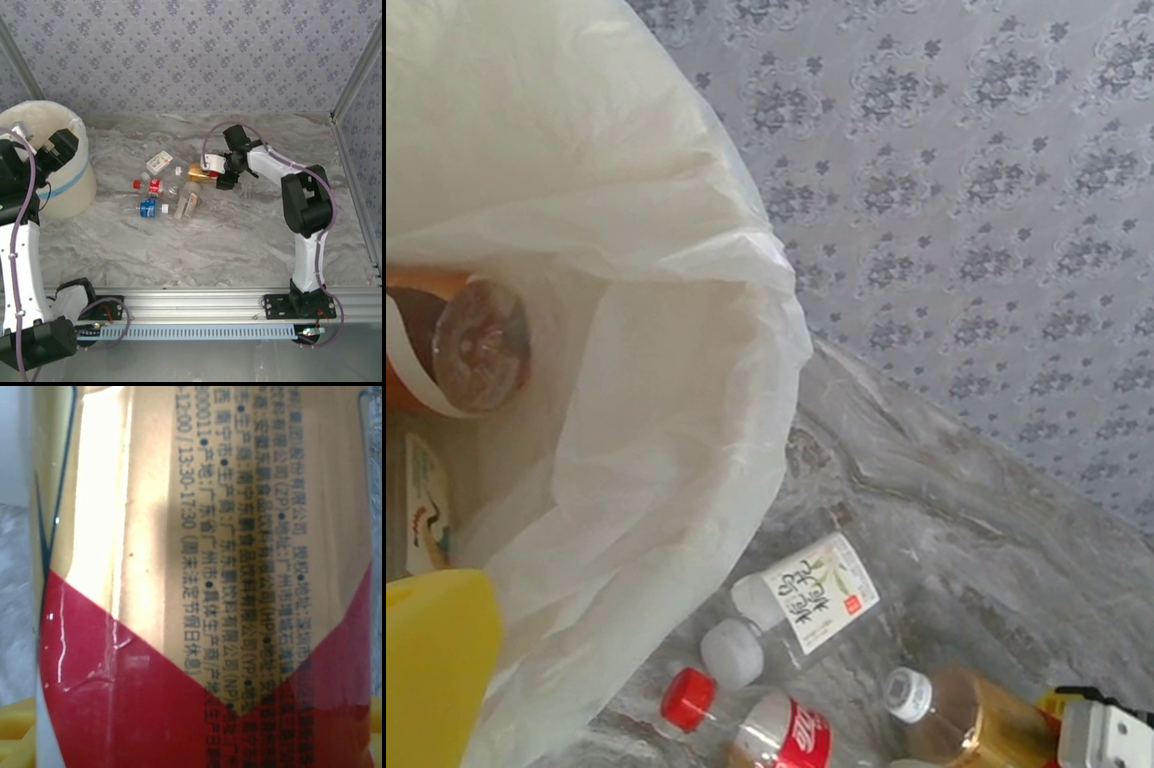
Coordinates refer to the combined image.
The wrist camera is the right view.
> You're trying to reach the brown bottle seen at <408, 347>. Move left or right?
Left.
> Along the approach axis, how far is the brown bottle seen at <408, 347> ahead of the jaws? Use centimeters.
Roughly 15 centimeters.
